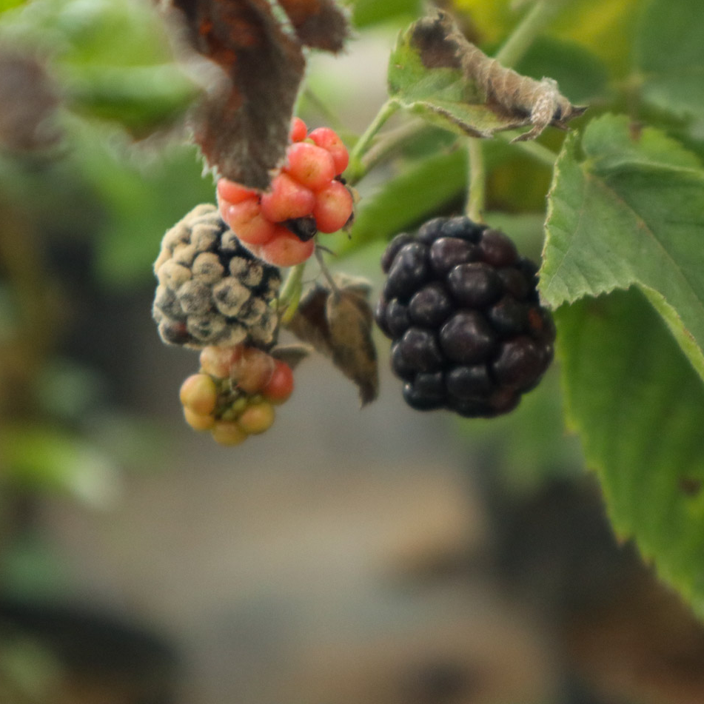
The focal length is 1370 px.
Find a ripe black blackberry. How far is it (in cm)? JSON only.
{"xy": [464, 318], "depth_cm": 16.1}
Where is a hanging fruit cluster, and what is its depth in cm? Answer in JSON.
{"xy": [245, 283], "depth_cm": 15.1}
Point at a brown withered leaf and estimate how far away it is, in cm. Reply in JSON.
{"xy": [471, 84], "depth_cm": 14.6}
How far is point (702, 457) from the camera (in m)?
0.194
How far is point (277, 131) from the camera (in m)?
0.135
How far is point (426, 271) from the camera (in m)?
0.164
